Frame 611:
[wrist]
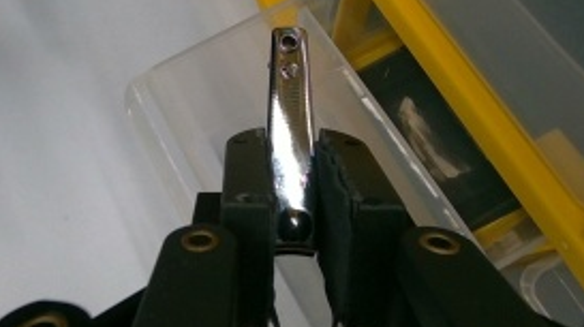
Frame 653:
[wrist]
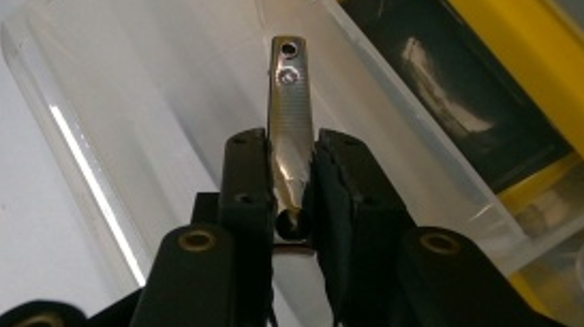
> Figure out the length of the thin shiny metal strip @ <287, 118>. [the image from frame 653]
1.6 inches.
